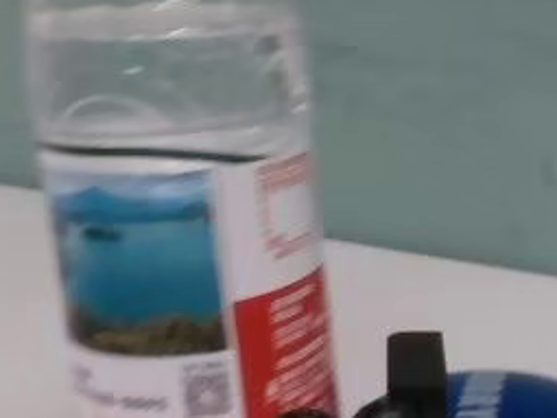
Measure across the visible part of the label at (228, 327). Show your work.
Physical size ≈ 5.9 cm
Opposite edges: (69, 349), (327, 314)
Apparent size = √((327 − 69)² + (349 − 314)²) = 260 px
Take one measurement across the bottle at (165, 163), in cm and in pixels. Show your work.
Physical size ≈ 5.9 cm
Opposite edges: (43, 181), (309, 143)
Apparent size = √((309 − 43)² + (181 − 143)²) = 269 px
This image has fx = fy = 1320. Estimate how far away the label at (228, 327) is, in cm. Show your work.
Depth = focal length × physical size ÷ apparent size = 1320 × 5.9 ÷ 260 = 30.0 cm
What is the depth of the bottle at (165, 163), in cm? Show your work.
Depth = focal length × physical size ÷ apparent size = 1320 × 5.9 ÷ 269 = 29.0 cm
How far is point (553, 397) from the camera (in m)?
0.354
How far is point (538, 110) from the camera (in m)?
0.577
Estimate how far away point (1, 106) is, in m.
0.818
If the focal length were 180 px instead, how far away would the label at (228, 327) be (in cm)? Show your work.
Depth = focal length × physical size ÷ apparent size = 180 × 5.9 ÷ 260 = 4.1 cm
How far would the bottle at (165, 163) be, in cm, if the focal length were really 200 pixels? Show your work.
Depth = focal length × physical size ÷ apparent size = 200 × 5.9 ÷ 269 = 4.4 cm
